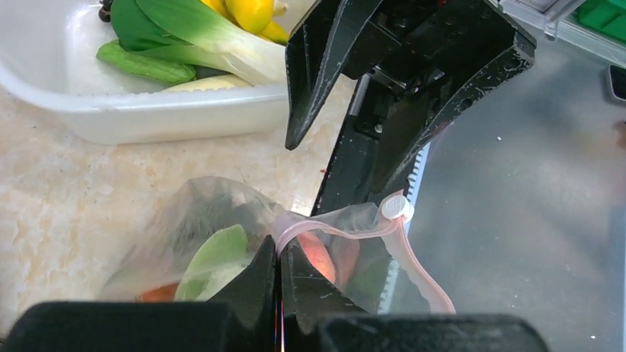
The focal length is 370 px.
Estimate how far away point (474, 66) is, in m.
0.223
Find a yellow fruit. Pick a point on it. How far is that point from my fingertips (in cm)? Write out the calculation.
Where the fingertips would meet: pixel (281, 242), depth: about 14.9 cm
Yellow fruit: pixel (253, 7), depth: about 42.4 cm
Forward = object depth - fingertip depth = 42.4 - 14.9 = 27.5 cm
Right of the fingertips: about -3.2 cm
Down from the fingertips: about -23.4 cm
Straight-line distance = sqrt(forward^2 + right^2 + down^2) = sqrt(27.5^2 + (-3.2)^2 + (-23.4)^2) = 36.2 cm
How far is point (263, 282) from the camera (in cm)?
9.4
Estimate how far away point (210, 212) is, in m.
0.447
